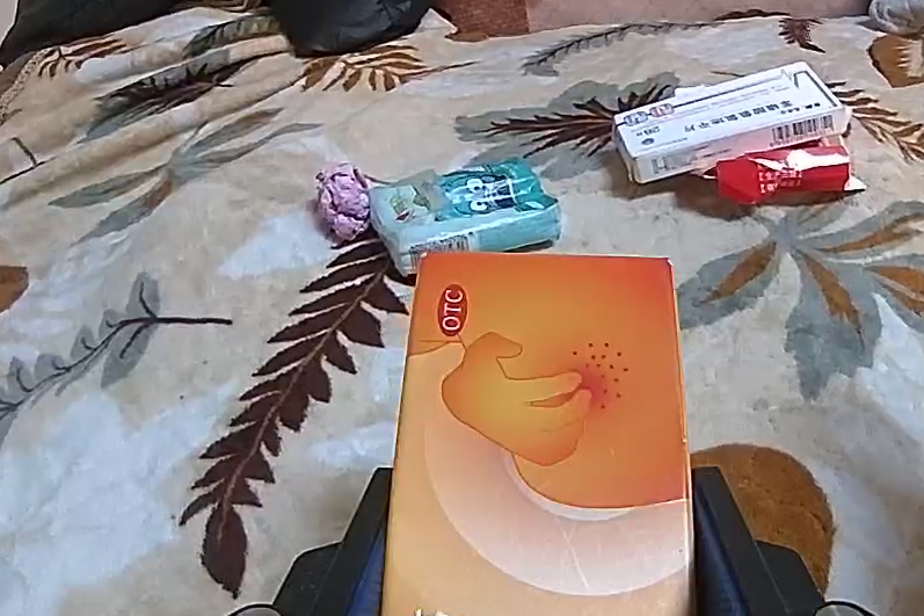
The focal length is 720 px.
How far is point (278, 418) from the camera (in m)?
0.23
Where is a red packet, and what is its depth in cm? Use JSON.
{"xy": [785, 174], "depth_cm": 30.8}
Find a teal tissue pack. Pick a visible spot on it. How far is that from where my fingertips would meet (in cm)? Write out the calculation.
Where the fingertips would meet: at (548, 488), depth ≈ 13.1 cm
Teal tissue pack: at (462, 215), depth ≈ 29.4 cm
Ahead = object depth − fingertip depth = 29.4 − 13.1 = 16.3 cm
Right of the fingertips ≈ -3.6 cm
Down from the fingertips ≈ -7.1 cm
Total distance = √(ahead² + right² + down²) = √(16.3² + (-3.6)² + (-7.1)²) = 18.1 cm
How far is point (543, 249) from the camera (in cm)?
30.8
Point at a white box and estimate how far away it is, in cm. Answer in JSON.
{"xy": [728, 117], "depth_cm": 32.6}
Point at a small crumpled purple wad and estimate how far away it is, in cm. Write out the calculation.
Pixel: (342, 200)
Edge pixels: (342, 162), (342, 244)
Span in pixels = 244 − 162 = 82 px
Physical span ≈ 3.6 cm
Distance = focal length × physical span / span in pixels = 720 × 3.6 / 82 = 31.6 cm
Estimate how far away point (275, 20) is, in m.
0.54
